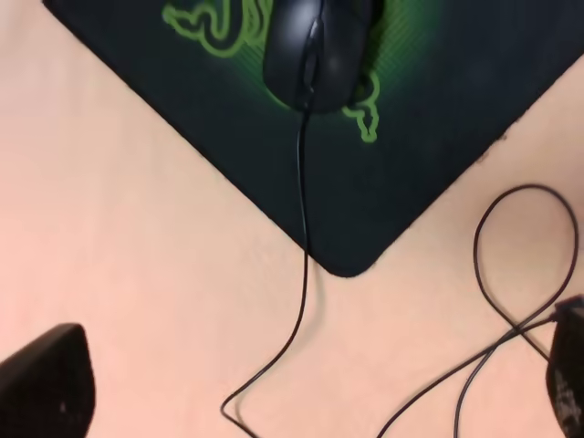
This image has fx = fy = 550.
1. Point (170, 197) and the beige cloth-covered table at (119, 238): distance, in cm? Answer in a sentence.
My estimate is 4.5 cm.
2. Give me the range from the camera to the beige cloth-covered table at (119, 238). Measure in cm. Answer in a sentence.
I'd say 37.5 cm.
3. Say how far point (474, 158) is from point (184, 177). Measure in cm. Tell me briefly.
Close to 18.7 cm.
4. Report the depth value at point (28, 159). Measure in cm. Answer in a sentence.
I'd estimate 37.1 cm.
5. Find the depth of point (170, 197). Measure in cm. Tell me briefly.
Depth: 36.9 cm.
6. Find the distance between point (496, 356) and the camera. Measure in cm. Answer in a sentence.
The depth is 37.1 cm.
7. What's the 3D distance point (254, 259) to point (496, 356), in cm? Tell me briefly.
Looks like 17.4 cm.
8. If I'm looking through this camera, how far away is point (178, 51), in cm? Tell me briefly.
About 35.3 cm.
